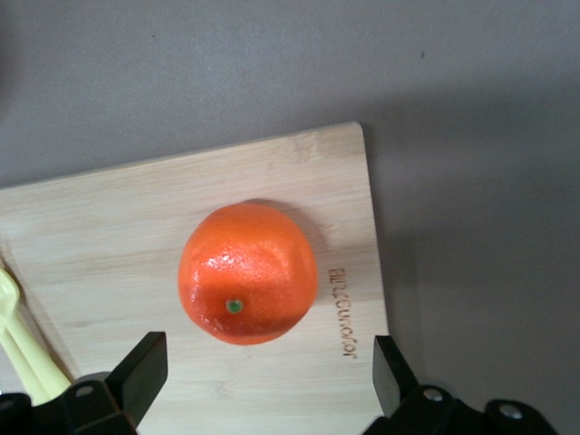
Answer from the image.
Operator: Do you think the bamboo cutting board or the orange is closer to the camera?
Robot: orange
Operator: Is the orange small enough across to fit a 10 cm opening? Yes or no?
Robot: Yes
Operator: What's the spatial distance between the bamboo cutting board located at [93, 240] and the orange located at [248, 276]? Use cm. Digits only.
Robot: 14
